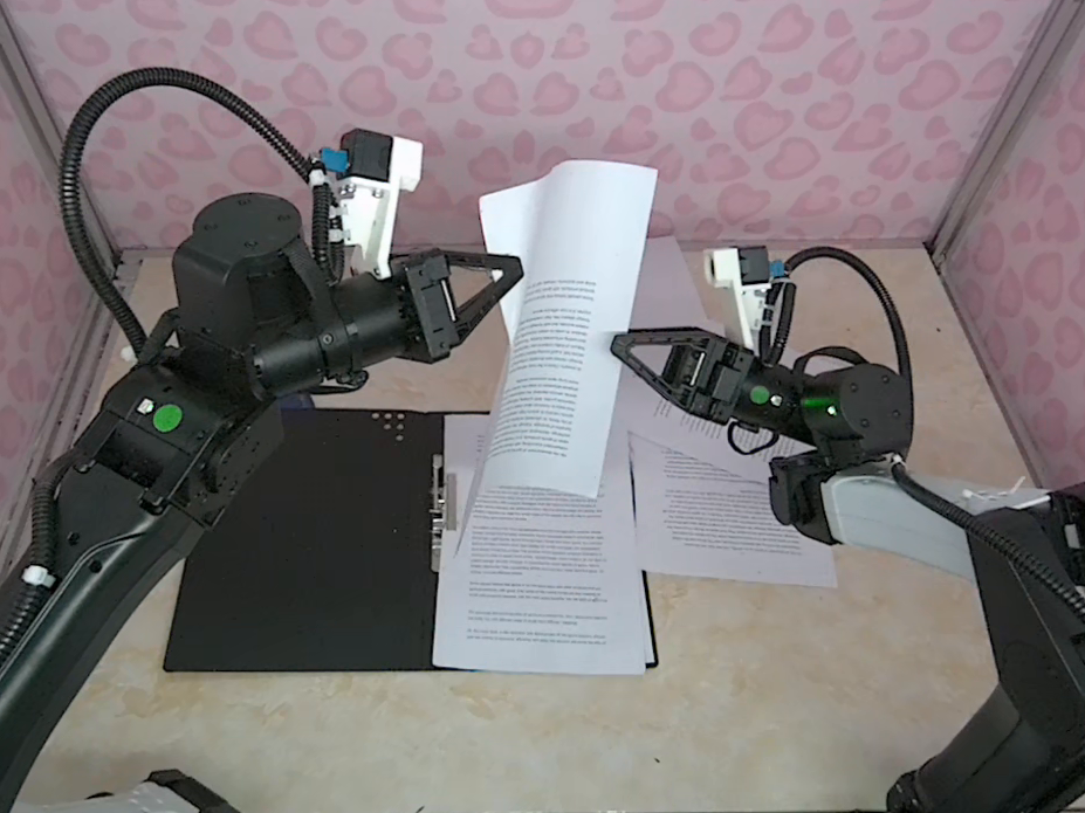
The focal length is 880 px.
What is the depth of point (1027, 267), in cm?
109.4
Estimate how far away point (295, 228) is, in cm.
46.2
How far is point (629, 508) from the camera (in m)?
0.975
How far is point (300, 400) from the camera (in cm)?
105.8
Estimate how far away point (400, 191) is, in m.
0.544
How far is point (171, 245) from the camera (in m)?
1.265
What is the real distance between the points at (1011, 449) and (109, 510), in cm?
103.1
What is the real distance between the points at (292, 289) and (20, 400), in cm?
78.0
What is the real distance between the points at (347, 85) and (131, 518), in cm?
74.7
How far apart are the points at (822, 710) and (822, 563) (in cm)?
15.1
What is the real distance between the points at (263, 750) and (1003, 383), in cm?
99.4
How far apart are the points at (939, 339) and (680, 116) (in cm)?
44.5
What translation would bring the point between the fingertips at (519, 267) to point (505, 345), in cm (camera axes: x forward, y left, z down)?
0.4, 1.0, 5.4
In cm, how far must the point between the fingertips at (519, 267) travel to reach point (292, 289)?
19.2
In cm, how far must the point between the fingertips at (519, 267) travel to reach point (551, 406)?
20.1
